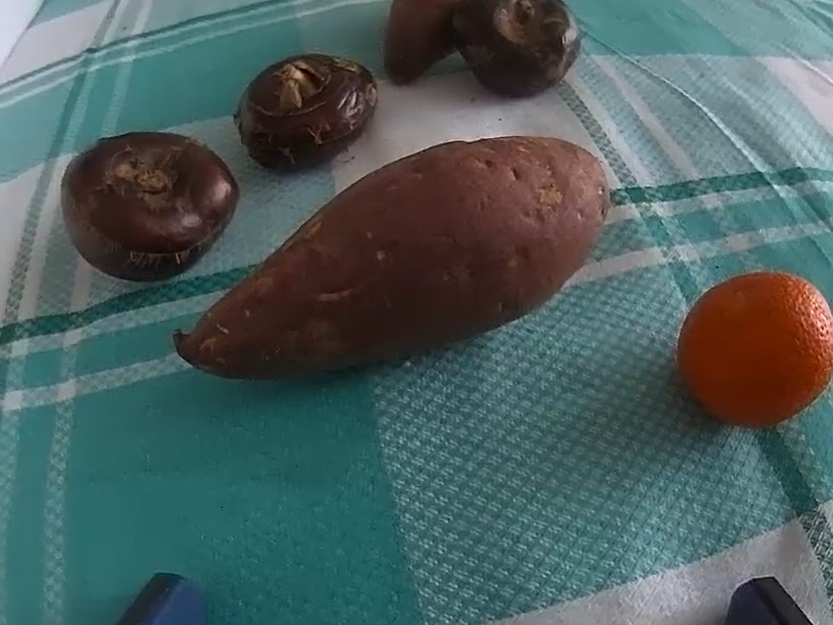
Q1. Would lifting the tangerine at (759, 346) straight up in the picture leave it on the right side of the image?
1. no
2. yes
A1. 2.

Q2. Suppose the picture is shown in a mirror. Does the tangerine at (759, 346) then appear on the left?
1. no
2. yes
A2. 2.

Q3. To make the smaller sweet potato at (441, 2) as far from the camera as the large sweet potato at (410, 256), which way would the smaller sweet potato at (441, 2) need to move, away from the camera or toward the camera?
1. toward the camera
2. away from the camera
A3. 1.

